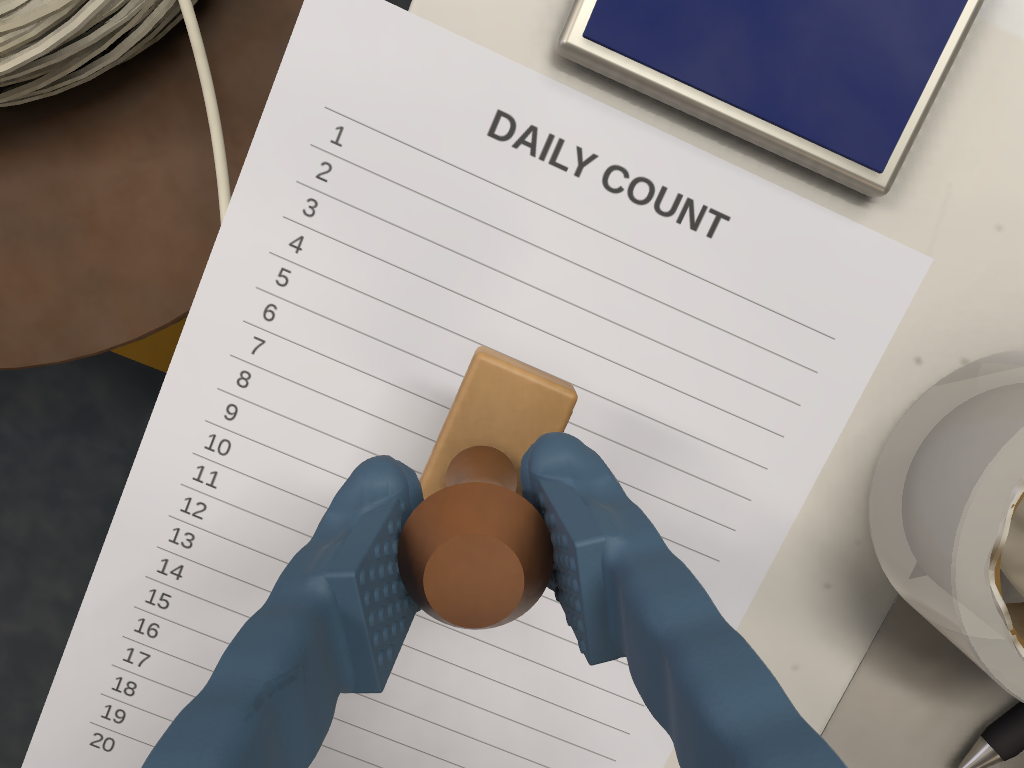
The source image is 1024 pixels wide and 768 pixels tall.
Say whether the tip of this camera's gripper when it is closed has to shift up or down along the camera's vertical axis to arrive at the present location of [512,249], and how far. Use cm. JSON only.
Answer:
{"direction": "up", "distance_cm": 7.0}

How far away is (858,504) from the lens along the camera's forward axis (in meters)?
0.271

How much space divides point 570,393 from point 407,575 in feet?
0.224

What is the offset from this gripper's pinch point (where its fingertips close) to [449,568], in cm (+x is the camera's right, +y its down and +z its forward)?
(-0.4, 0.5, -3.2)

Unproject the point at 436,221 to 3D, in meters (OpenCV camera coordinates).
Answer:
(-0.024, -0.051, 0.251)

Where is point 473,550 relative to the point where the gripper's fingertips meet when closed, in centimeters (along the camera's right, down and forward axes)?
(0.1, 0.1, -3.2)

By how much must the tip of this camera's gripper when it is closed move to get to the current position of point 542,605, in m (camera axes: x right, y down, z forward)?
(0.018, 0.048, 0.102)

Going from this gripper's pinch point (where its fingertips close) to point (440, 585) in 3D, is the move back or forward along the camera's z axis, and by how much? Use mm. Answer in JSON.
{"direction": "back", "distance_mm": 31}

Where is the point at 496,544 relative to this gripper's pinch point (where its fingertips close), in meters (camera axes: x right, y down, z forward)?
(0.005, 0.000, -0.032)

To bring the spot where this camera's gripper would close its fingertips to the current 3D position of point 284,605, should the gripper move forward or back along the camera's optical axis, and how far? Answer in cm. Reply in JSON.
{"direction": "back", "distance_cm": 4.3}

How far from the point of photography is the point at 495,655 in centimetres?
27.9

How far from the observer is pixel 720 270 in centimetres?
25.5

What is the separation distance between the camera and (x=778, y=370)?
0.262 meters

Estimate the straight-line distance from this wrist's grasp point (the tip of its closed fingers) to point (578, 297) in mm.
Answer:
103

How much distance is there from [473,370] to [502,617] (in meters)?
0.070

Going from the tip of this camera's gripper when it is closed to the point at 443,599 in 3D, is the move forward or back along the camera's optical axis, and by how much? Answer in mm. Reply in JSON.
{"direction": "back", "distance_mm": 31}

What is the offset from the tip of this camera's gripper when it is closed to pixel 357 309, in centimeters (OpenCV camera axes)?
(-4.2, -5.2, 8.2)

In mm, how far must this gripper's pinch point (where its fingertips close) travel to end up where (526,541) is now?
30

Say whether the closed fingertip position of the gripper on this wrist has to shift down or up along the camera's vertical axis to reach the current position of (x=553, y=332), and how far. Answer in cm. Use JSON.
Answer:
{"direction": "up", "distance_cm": 4.5}
